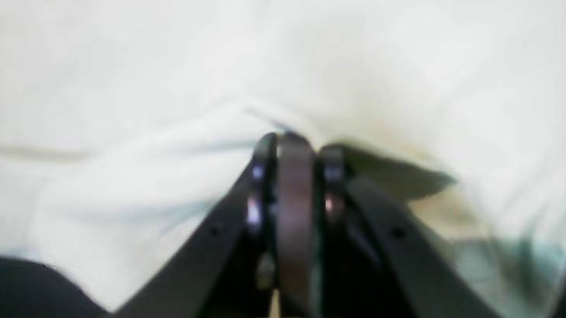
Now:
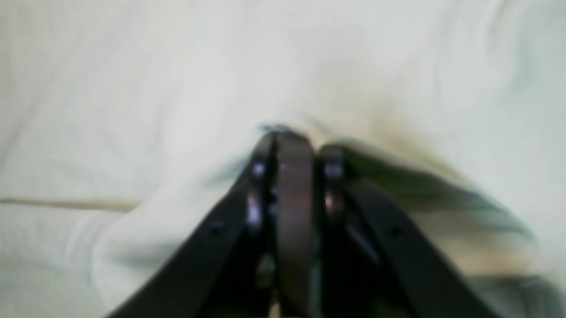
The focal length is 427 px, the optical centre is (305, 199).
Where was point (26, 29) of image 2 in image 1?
out of view
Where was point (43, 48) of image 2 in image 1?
out of view
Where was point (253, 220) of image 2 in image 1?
on the gripper
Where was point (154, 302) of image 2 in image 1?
on the gripper
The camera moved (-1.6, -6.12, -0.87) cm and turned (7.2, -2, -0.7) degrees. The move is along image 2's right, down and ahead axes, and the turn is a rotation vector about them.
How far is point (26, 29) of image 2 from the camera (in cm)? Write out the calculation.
Match in image 1: out of view, so can't triangulate
Depth by eye ~ 29.5 cm
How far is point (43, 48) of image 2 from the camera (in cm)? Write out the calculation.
Match in image 1: out of view, so can't triangulate
Depth by eye ~ 28.7 cm
